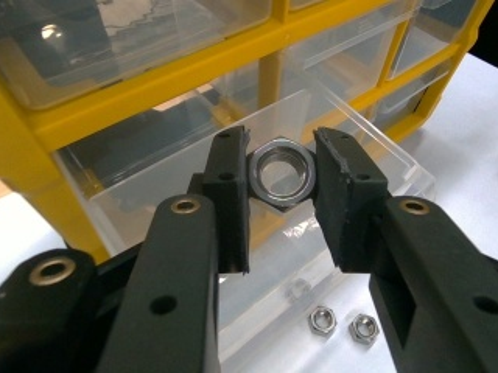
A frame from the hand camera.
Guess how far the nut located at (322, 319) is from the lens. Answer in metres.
0.287 m

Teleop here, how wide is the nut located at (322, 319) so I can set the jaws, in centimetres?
2.2 cm

